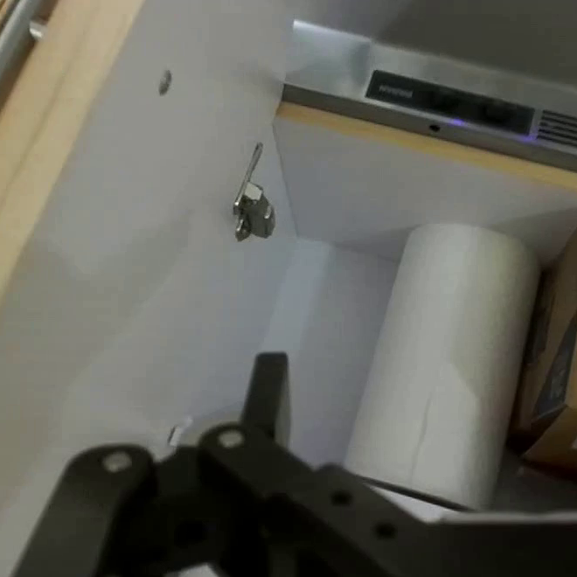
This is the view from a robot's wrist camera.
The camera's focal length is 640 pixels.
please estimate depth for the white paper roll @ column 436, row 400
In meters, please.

0.651 meters

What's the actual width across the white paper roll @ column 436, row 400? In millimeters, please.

152 millimeters

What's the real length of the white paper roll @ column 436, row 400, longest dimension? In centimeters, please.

27.8 centimeters

